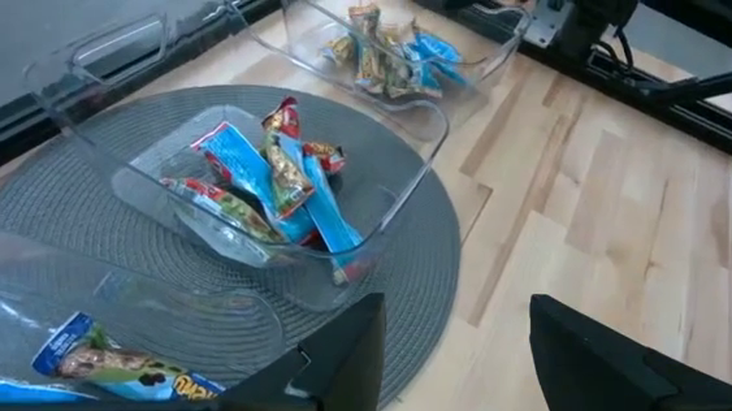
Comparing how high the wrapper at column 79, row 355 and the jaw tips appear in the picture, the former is lower.
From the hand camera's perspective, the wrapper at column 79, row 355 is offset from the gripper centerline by 97mm down.
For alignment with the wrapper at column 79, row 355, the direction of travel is left.
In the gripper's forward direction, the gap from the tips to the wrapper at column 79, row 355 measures 114mm.
